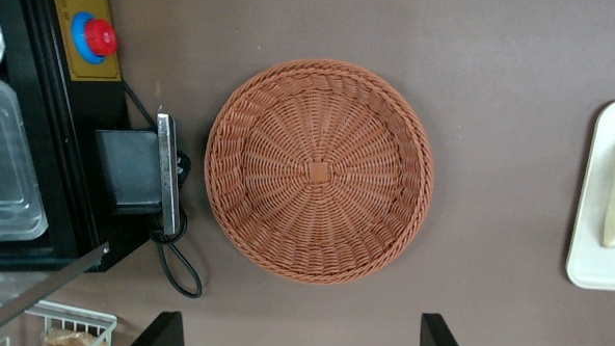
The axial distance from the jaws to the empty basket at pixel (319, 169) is 39.4 centimeters.
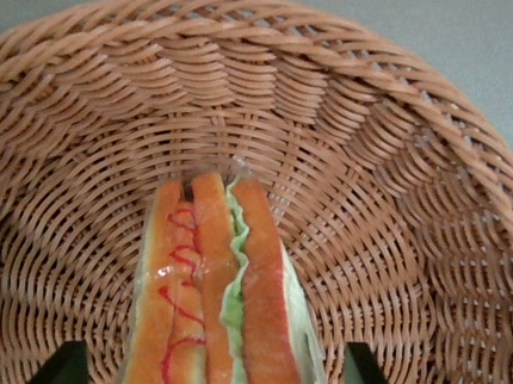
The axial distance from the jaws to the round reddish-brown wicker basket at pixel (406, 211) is 5.3 centimeters.
